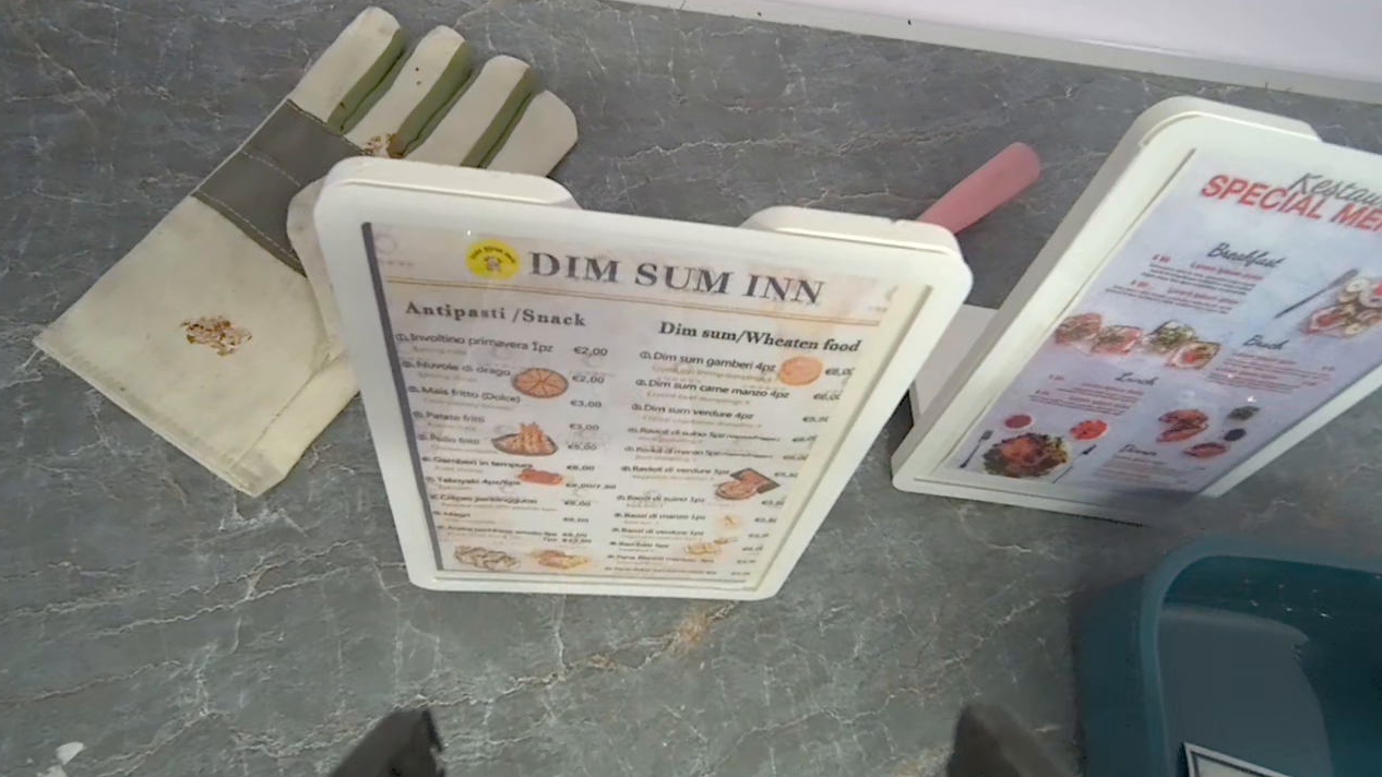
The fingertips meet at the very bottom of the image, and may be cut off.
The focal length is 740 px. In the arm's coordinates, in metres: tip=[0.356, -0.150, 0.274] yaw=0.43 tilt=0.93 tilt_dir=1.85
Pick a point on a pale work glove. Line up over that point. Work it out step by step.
Pale work glove: at (260, 282)
Where the gripper would land: (567, 721)
Offset right in the image ≈ -0.166 m
Offset up in the image ≈ 0.187 m
Image right, in the arm's axes = (cos(yaw), sin(yaw)) = (cos(0.43), sin(0.43)) = (0.909, 0.417)
Image up, in the arm's axes = (-sin(yaw), cos(yaw)) = (-0.417, 0.909)
Move = offset right × image right + offset up × image up = -0.166 × (0.909, 0.417) + 0.187 × (-0.417, 0.909) = (-0.229, 0.101) m
New position = tip + move = (0.356, -0.150) + (-0.229, 0.101) = (0.127, -0.049) m
Length of the move = √((-0.229)² + 0.101²) = 0.250 m
Already lined up (within 0.02 m)? 0.250 ≥ 0.02, so no
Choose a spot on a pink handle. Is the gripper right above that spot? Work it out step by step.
Pink handle: at (980, 183)
Where the gripper would land: (567, 721)
Offset right in the image ≈ 0.228 m
Offset up in the image ≈ 0.273 m
Image right, in the arm's axes = (cos(yaw), sin(yaw)) = (cos(0.43), sin(0.43)) = (0.909, 0.417)
Image up, in the arm's axes = (-sin(yaw), cos(yaw)) = (-0.417, 0.909)
Move = offset right × image right + offset up × image up = 0.228 × (0.909, 0.417) + 0.273 × (-0.417, 0.909) = (0.093, 0.343) m
New position = tip + move = (0.356, -0.150) + (0.093, 0.343) = (0.449, 0.193) m
Length of the move = √(0.093² + 0.343²) = 0.355 m
Lined up (within 0.02 m)? 0.355 ≥ 0.02, so no
